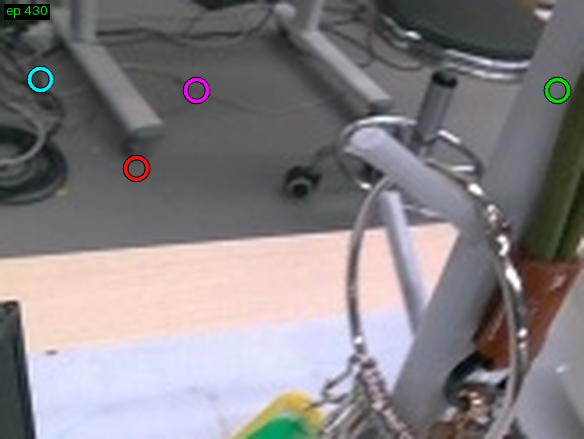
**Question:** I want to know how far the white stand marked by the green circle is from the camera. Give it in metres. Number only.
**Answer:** 0.17

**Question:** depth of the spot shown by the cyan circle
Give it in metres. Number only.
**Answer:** 1.72

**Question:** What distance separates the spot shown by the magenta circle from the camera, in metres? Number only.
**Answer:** 1.83

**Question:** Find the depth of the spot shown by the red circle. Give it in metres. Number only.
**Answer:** 1.55

